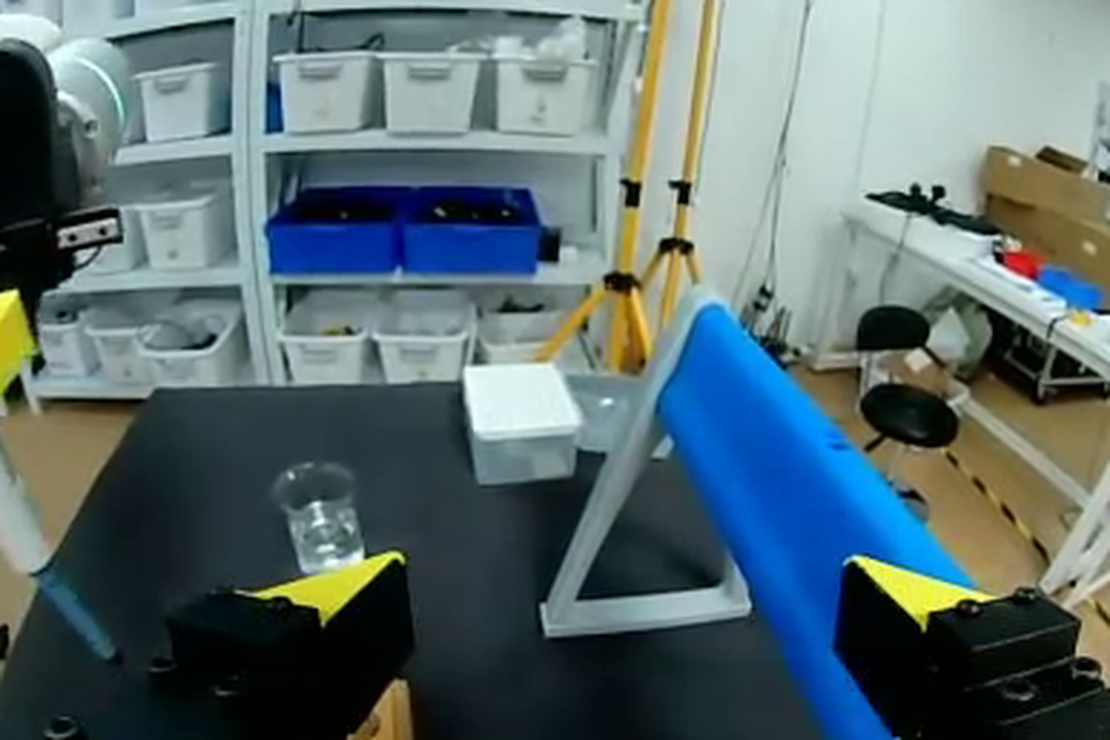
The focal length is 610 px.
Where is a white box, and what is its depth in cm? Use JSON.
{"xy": [523, 423], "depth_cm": 56.8}
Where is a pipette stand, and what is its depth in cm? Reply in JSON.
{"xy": [775, 514], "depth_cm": 22.0}
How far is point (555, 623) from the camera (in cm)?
41.6
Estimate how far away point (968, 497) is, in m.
1.90
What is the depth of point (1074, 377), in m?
2.59
